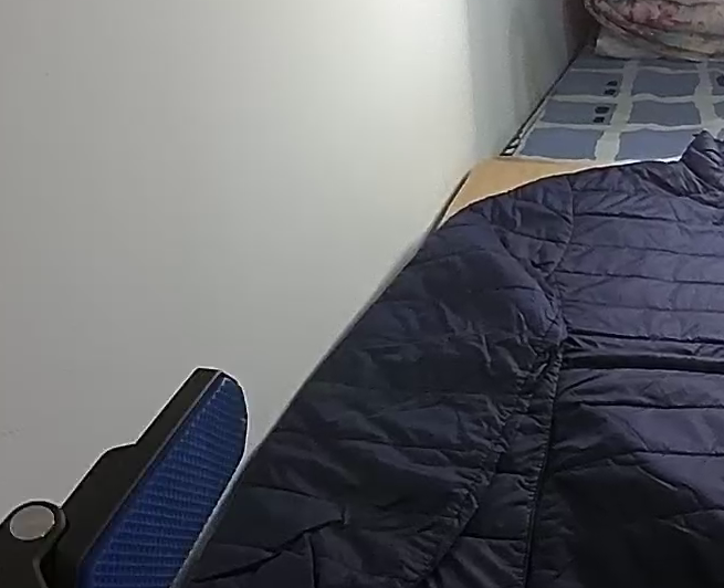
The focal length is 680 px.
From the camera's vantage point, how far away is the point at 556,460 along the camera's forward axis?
439mm

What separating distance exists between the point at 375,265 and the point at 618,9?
932mm

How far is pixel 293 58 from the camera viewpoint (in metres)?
0.513

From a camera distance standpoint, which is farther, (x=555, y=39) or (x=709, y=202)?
(x=555, y=39)

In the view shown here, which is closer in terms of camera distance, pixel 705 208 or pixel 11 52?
pixel 11 52

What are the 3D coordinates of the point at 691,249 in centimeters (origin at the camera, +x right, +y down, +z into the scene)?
(33.0, -4.0, 63.3)

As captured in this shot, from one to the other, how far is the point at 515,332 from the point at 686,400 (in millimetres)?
153

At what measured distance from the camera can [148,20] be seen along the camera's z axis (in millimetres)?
371

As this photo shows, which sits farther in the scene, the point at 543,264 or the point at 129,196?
the point at 543,264

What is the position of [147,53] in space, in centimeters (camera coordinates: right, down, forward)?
(-13.3, -13.5, 37.7)

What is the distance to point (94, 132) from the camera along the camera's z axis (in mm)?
353

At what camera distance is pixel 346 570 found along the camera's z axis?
392mm

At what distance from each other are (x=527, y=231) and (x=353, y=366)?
26.0 centimetres

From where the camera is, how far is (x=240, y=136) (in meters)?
0.470

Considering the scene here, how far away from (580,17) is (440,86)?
0.861 metres

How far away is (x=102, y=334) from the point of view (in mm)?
380

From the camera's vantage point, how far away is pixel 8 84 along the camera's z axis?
0.295 m

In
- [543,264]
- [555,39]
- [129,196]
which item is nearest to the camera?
[129,196]

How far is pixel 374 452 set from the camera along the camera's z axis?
484 mm

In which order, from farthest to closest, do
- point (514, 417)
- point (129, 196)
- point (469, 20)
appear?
point (469, 20) > point (514, 417) > point (129, 196)

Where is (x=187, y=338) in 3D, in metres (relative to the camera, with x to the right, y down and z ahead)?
(-0.117, 0.032, 0.448)

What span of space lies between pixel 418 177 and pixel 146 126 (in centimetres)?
41.4

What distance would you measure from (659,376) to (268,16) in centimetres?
39.4
